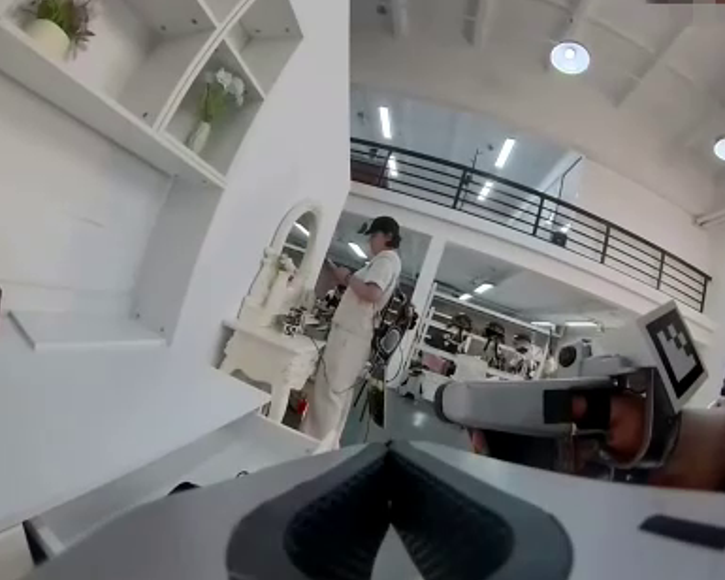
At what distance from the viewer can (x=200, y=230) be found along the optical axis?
813 mm

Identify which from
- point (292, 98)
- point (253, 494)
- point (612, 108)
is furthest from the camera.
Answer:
point (612, 108)

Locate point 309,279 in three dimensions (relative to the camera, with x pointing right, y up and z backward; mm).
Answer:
(-437, 86, -2330)

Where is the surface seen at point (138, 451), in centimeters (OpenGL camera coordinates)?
(-35.0, -24.5, -34.2)

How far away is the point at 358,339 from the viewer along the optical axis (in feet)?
5.68

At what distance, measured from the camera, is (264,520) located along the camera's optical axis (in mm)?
62

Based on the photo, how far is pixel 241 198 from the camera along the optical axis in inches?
47.66

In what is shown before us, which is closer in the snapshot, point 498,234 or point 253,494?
point 253,494

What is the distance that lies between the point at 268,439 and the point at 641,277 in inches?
242.25

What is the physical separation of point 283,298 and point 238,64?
128.1 centimetres

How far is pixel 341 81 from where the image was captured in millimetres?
1691

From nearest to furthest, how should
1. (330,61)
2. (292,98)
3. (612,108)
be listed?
1. (292,98)
2. (330,61)
3. (612,108)

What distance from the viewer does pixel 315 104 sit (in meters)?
1.49

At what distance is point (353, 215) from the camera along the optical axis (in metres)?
4.45

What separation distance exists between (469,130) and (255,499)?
6.07m

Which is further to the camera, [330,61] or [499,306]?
[499,306]

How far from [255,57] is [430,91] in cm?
467.8

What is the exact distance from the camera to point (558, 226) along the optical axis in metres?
4.21

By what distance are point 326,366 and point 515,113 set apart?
17.057 ft

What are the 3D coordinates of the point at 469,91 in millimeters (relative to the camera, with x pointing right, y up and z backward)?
(1842, 3531, -4210)

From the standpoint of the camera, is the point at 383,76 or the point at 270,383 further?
the point at 383,76

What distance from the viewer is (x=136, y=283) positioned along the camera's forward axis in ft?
2.73

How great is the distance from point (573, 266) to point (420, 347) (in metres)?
2.79
